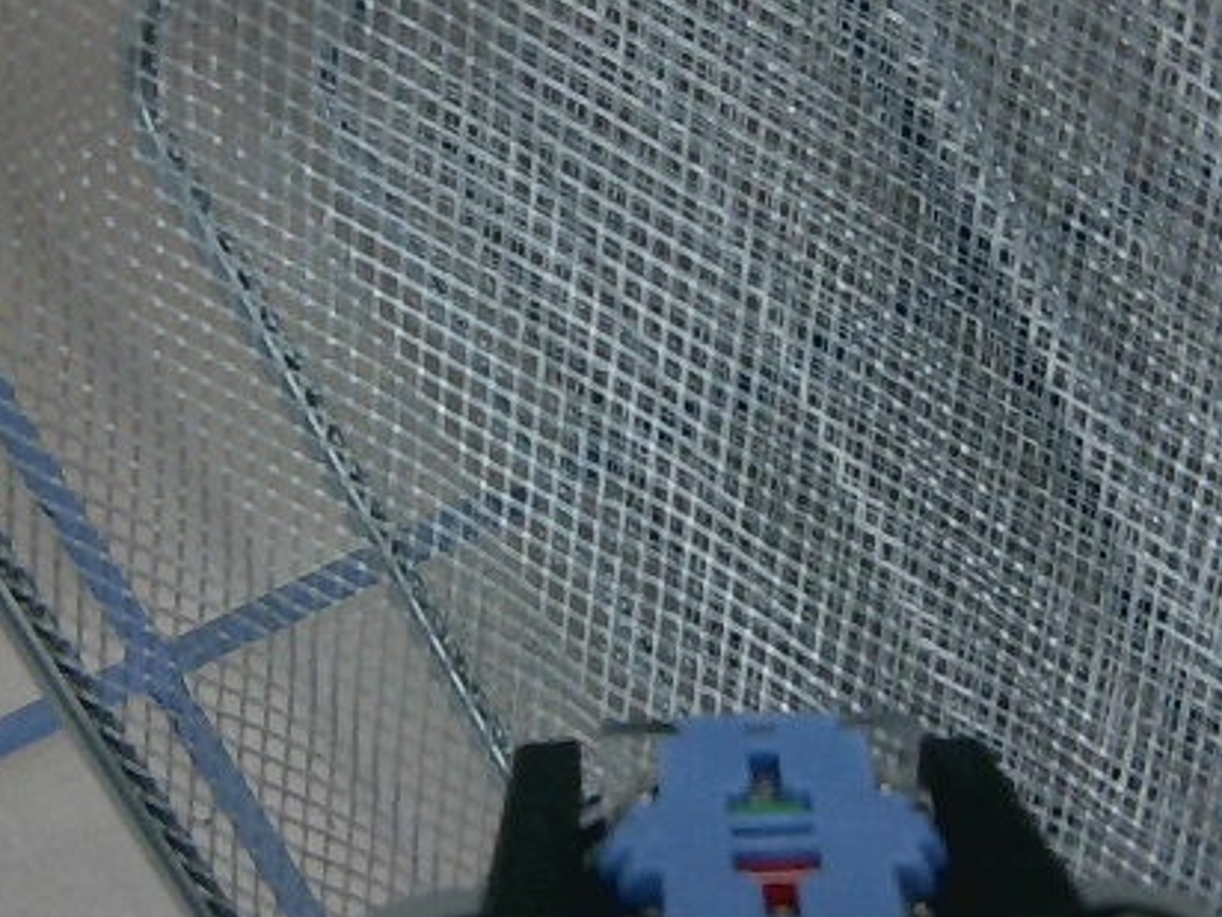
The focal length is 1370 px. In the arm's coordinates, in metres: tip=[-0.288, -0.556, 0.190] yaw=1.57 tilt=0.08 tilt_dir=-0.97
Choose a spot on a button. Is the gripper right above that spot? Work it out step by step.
Button: pixel (766, 859)
Going straight down, the gripper lands at: (748, 490)
Offset right in the image ≈ 0.001 m
Offset up in the image ≈ 0.011 m (as if seen from straight overhead; perspective puts the point's pixel below the landing spot)
Image right, in the arm's axes = (cos(yaw), sin(yaw)) = (cos(1.57), sin(1.57)) = (0.001, 1.000)
Image up, in the arm's axes = (-sin(yaw), cos(yaw)) = (-1.000, 0.001)
Move = offset right × image right + offset up × image up = 0.001 × (0.001, 1.000) + 0.011 × (-1.000, 0.001) = (-0.011, 0.001) m
Target = tip + move = (-0.288, -0.556) + (-0.011, 0.001) = (-0.299, -0.555) m
Distance to move = √((-0.011)² + 0.001²) = 0.011 m
Lined up (within 0.02 m)? 0.011 < 0.02, so yes
